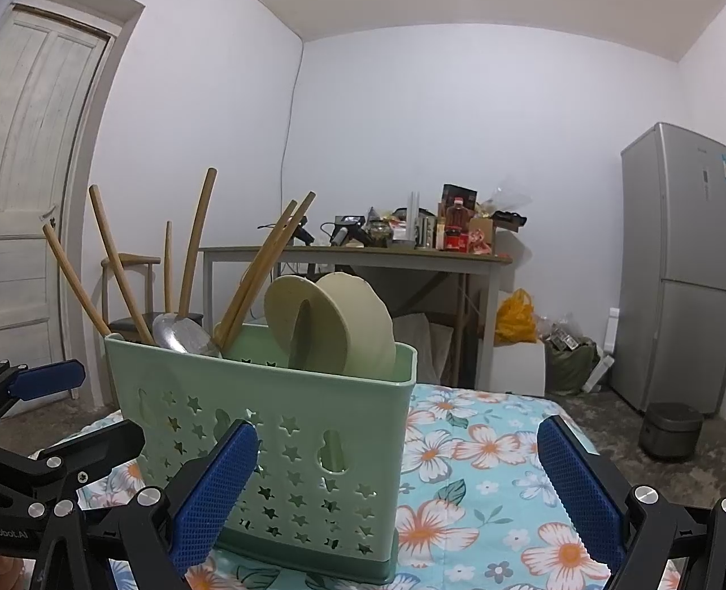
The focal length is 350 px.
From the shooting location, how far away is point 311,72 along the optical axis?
2.555 m

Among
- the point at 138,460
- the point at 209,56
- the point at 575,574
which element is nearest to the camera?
the point at 575,574

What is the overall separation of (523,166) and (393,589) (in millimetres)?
2395

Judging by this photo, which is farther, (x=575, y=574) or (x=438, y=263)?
(x=438, y=263)

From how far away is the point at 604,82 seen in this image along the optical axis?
1769mm

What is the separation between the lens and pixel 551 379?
5.649 ft

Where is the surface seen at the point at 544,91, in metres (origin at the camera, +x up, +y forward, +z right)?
(1.517, 1.941, 1.251)

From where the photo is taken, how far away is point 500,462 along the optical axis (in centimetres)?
25.8

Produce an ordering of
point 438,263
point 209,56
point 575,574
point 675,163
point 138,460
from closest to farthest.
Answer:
1. point 575,574
2. point 138,460
3. point 438,263
4. point 675,163
5. point 209,56

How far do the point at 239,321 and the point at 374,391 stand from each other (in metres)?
0.113

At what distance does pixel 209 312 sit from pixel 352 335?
1388 mm

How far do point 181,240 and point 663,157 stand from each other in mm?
2736

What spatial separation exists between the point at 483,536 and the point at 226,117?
246.6 cm

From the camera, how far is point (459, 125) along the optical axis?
2169mm

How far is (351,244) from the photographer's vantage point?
129.4 centimetres

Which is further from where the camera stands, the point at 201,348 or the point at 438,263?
the point at 438,263

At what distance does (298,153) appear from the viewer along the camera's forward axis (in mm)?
2598

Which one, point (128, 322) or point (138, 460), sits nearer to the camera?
point (138, 460)

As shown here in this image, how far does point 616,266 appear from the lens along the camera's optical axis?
1.834 m

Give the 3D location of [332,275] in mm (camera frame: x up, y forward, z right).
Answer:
(10, 179, -16)

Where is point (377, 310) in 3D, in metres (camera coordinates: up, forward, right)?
(-0.008, 0.172, 0.007)

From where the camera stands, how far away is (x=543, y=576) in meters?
0.131

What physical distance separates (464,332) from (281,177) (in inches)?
73.87
